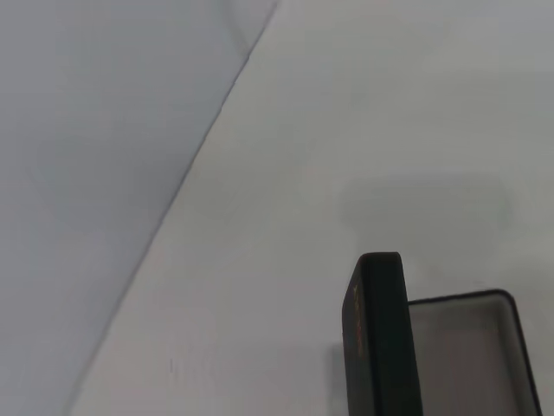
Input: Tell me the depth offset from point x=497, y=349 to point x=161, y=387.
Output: ~6.2 cm
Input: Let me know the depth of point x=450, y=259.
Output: ~32.2 cm
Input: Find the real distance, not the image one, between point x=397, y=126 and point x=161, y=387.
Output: ~24.7 cm
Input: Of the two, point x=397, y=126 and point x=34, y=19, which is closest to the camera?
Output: Point x=34, y=19
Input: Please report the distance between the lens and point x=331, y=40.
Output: ~46.3 cm
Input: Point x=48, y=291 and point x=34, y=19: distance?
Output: ~15.5 cm
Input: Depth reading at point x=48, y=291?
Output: ~31.7 cm
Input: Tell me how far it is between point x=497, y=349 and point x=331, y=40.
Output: ~29.2 cm
